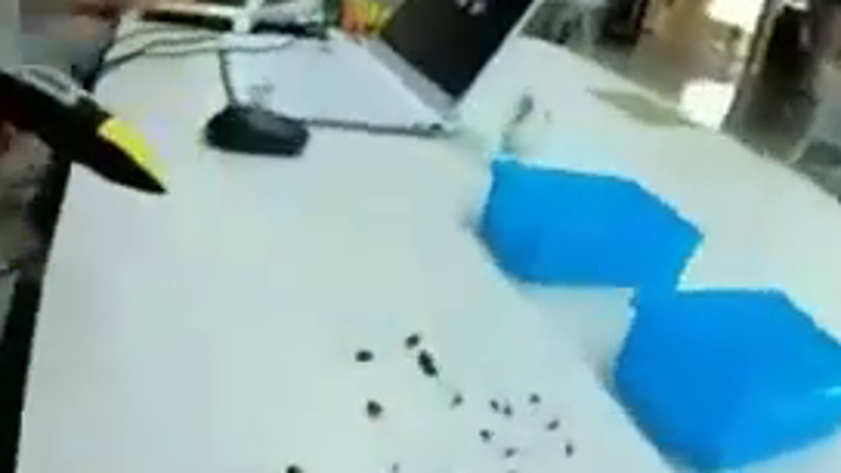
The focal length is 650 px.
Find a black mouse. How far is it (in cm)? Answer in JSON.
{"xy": [242, 128], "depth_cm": 56.7}
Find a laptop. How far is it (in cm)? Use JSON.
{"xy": [400, 81], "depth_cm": 87.0}
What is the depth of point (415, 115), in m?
0.749
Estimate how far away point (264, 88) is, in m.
0.709
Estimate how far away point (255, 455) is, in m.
0.272
